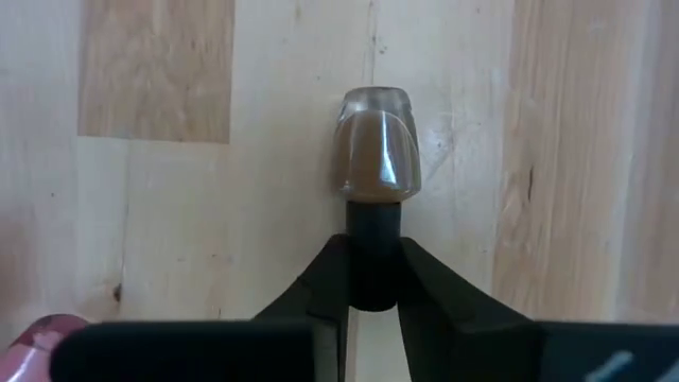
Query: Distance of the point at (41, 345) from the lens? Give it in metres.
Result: Roughly 0.100 metres.
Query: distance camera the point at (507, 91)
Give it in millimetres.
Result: Roughly 103 millimetres.
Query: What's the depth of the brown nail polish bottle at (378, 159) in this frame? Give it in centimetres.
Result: Roughly 8.8 centimetres.
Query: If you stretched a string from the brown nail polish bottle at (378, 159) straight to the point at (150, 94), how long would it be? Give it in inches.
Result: Roughly 2.7 inches.
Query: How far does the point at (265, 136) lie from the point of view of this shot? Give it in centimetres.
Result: Roughly 10.2 centimetres.
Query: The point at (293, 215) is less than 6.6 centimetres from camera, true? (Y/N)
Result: N.
